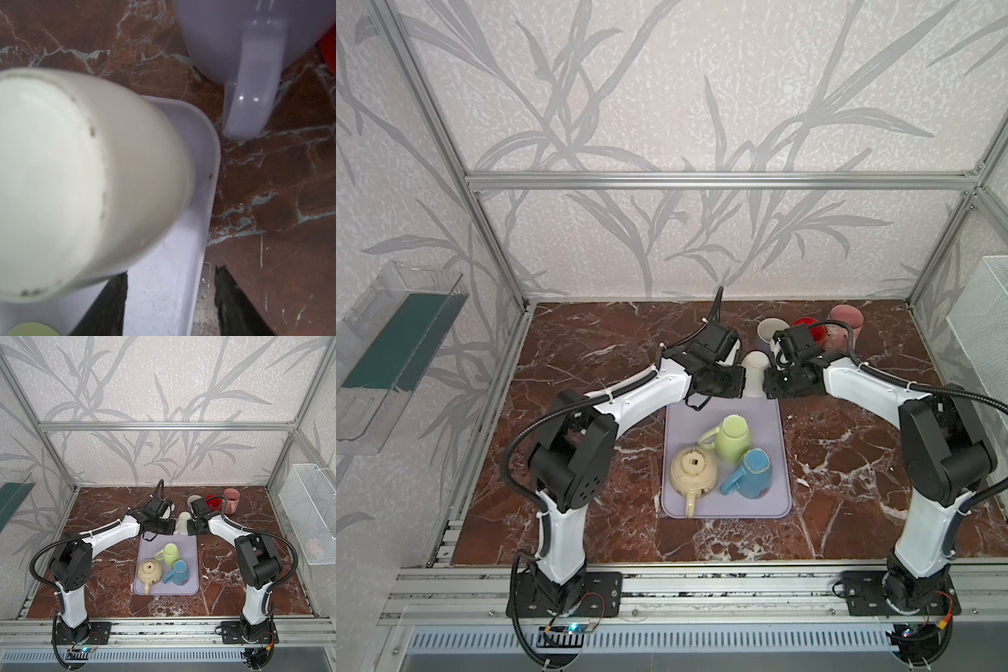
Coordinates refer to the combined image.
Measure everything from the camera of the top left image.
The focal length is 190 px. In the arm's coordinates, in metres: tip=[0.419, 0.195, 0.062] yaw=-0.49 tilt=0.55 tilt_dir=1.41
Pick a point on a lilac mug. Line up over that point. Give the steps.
Lilac mug: at (258, 38)
Going straight down, the gripper lands at: (179, 243)
Offset right in the image ≈ 0.039 m
Offset up in the image ≈ 0.091 m
Image right, in the arm's axes = (cos(yaw), sin(yaw)) = (cos(-0.49), sin(-0.49)) = (0.882, -0.471)
Image up, in the arm's axes = (-sin(yaw), cos(yaw)) = (0.471, 0.882)
Move = offset right × image right + offset up × image up = 0.039 × (0.882, -0.471) + 0.091 × (0.471, 0.882) = (0.077, 0.062) m
Target = tip + move = (0.419, 0.195) + (0.077, 0.062) = (0.496, 0.257) m
Distance to move = √(0.077² + 0.062²) = 0.099 m
Lined up to begin with (within 0.02 m)? 0.099 ≥ 0.02, so no
